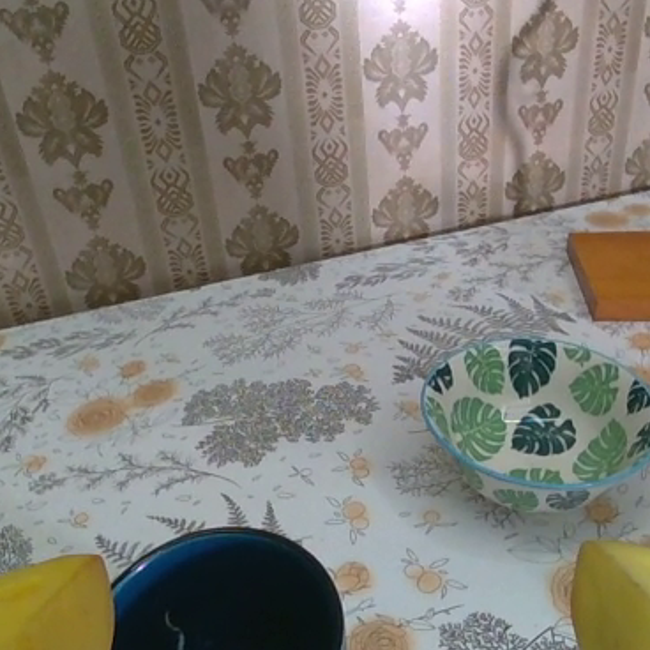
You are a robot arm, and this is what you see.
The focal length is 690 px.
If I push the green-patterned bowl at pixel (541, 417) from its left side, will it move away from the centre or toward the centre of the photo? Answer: Away from the centre.
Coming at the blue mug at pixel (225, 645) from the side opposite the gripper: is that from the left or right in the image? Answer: Left.
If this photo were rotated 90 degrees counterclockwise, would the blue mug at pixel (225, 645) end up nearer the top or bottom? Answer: Bottom.
